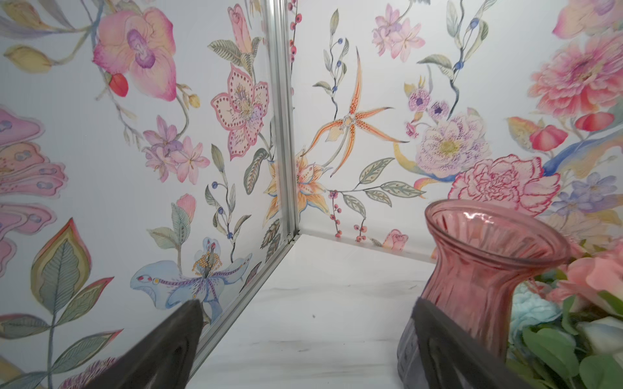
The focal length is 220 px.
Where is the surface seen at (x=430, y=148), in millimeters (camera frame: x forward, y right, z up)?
(434, 242, 76)

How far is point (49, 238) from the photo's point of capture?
8.36 inches

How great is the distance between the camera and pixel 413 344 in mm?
235

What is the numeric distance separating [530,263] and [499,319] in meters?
0.067

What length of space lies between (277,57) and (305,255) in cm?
41.9

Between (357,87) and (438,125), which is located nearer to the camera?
(438,125)

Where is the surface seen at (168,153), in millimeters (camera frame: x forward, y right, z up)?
(309, -198, 48)

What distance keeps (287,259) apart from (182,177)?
0.883 feet

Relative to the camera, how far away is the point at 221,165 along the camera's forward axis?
39.9 centimetres

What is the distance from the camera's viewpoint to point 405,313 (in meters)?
0.362

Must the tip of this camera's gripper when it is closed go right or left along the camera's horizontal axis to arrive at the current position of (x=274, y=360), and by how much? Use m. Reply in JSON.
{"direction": "left", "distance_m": 0.047}

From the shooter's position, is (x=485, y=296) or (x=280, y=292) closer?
(x=485, y=296)

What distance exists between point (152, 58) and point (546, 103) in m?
0.580

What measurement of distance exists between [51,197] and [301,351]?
33.4 cm

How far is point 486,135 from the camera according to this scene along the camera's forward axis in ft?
1.278

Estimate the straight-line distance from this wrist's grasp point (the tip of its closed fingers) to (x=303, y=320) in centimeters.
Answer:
30.2

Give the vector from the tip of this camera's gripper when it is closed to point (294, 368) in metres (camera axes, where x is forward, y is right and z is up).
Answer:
(0.199, -0.019, -0.175)

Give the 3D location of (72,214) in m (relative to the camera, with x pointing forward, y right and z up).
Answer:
(0.225, -0.244, -0.024)

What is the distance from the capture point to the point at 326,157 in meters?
0.531

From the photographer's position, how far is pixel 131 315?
0.291m

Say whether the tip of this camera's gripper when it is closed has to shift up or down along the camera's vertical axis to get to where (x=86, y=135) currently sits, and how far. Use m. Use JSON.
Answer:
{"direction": "up", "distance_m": 0.103}

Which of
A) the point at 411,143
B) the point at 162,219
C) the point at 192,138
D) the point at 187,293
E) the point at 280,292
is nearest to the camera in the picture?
the point at 162,219

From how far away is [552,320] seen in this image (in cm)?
25.7

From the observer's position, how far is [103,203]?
24.8 centimetres

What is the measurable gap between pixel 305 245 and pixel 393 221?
0.715 feet

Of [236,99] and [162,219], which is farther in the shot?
[236,99]

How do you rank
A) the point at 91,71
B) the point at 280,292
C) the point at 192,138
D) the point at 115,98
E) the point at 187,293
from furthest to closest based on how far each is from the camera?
the point at 280,292 → the point at 187,293 → the point at 192,138 → the point at 115,98 → the point at 91,71
